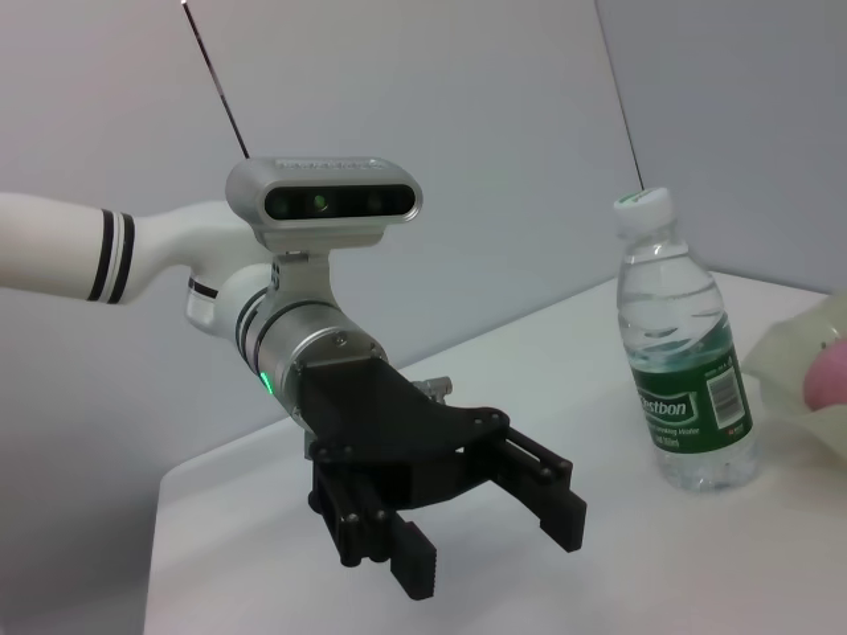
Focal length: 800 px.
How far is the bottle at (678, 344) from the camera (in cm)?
47.1
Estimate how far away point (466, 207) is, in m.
0.865
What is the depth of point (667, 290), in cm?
44.0
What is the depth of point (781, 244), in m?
0.728
